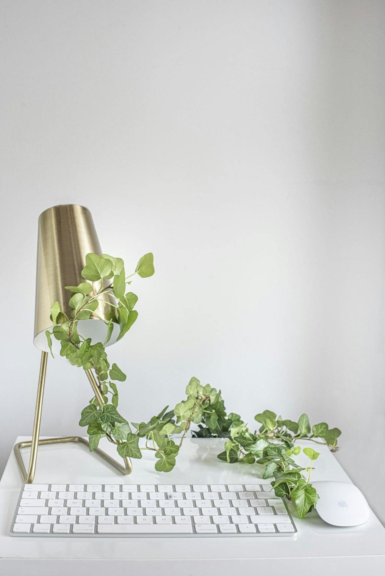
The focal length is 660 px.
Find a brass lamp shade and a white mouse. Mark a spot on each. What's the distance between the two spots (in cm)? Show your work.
Brass lamp shade: pixel (66, 270), depth ~ 69.9 cm
White mouse: pixel (341, 503), depth ~ 65.4 cm
Difference across the image ~ 36.3 cm
Depth difference = 69.9 - 65.4 = 4.5 cm
Distance = sqrt(difference across the image**2 + depth difference**2) = sqrt(36.3**2 + 4.5**2) = 36.6 cm
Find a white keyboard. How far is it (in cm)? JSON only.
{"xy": [151, 511], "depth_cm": 65.6}
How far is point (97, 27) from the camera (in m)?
0.91
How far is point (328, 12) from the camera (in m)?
0.93
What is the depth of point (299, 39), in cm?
92.9
